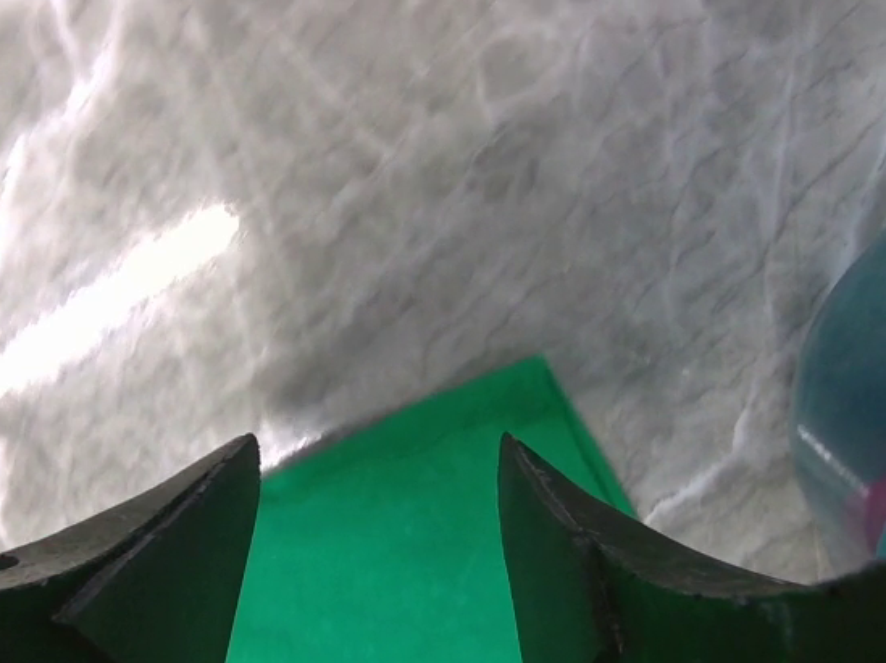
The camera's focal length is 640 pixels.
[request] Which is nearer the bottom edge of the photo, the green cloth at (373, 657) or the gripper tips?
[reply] the green cloth at (373, 657)
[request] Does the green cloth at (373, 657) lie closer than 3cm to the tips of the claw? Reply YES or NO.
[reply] NO
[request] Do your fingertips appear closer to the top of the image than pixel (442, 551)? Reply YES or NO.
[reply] YES
